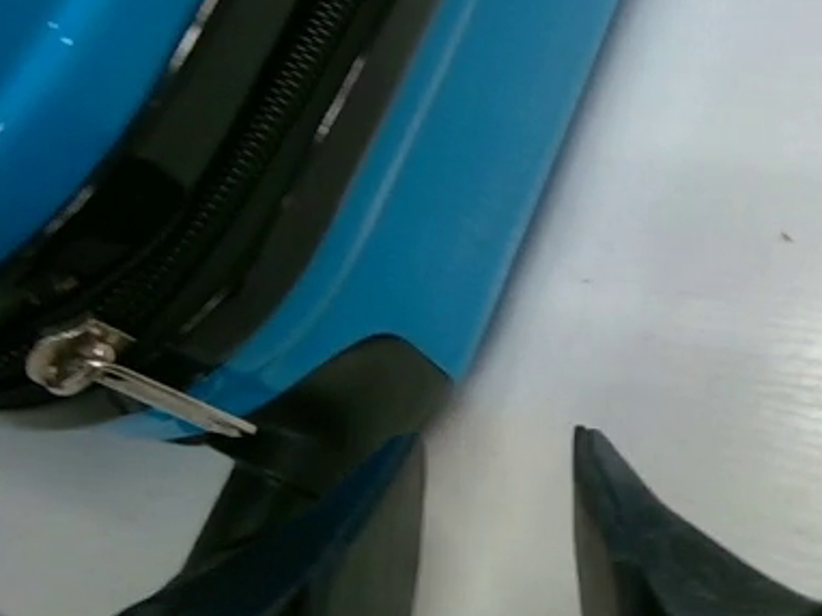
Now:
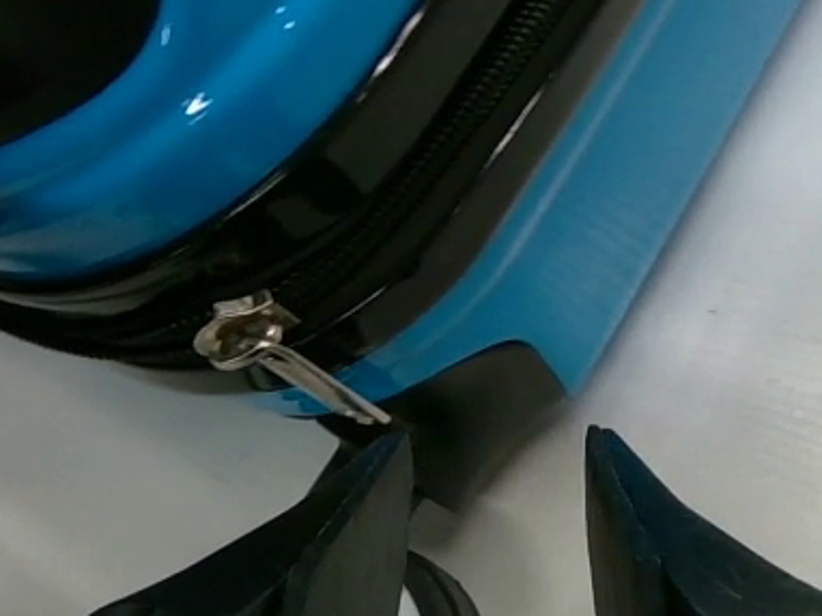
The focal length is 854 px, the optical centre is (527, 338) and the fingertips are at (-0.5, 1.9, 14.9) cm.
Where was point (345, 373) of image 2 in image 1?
[206, 384]
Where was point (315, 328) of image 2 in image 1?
[156, 344]
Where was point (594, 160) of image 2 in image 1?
[438, 134]
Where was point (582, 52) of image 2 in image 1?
[396, 23]
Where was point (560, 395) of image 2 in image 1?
[445, 382]
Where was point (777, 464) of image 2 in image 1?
[663, 416]
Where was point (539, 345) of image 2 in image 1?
[409, 336]
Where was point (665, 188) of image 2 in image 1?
[519, 162]
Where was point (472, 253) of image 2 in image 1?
[315, 241]
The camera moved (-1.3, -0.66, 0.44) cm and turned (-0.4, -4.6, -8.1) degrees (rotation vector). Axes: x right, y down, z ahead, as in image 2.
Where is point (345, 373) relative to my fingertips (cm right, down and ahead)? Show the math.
Same point in image 1: (206, 384)
Lens distortion: small
With the camera's turn undone = (206, 384) rotated by (0.4, 4.6, 8.1) degrees = (279, 337)
Parallax in x = 279 - 345 = -66 px
Pixels from centre = 279 - 527 = -248 px
Depth = (focal length × move right - pixels from centre × move ahead) / parallax = (854 × (-1.3) - (-248) × 0.44) / (-66) = (-1110.2 - (-109.12)) / (-66) = -1001.08 / (-66) = 15.2 cm
Right of the camera = (x - centre x) × depth / focal length = (345 - 527) × 15.2 / 854 = -3.2 cm
Down from the camera = (y - centre y) × depth / focal length = (373 - 338) × 15.2 / 854 = 0.6 cm
Offset = (right, down, depth) - fingertips = (-3.2, 0.6, 15.2) - (-0.5, 1.9, 14.9) = (-2.7, -1.3, 0.3) cm
Would the fingertips close on that exact spot? maybe
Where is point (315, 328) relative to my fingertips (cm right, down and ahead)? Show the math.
Same point in image 1: (156, 344)
Lens distortion: small
With the camera's turn undone = (156, 344) rotated by (0.4, 4.6, 8.1) degrees = (238, 292)
Parallax in x = 238 - 315 = -77 px
Pixels from centre = 238 - 527 = -289 px
Depth = (focal length × move right - pixels from centre × move ahead) / parallax = (854 × (-1.3) - (-289) × 0.44) / (-77) = (-1110.2 - (-127.16)) / (-77) = -983.04 / (-77) = 12.8 cm
Right of the camera = (x - centre x) × depth / focal length = (315 - 527) × 12.8 / 854 = -3.2 cm
Down from the camera = (y - centre y) × depth / focal length = (328 - 338) × 12.8 / 854 = -0.1 cm
Offset = (right, down, depth) - fingertips = (-3.2, -0.1, 12.8) - (-0.5, 1.9, 14.9) = (-2.7, -2.0, -2.1) cm
Would the fingertips close on that exact spot? no
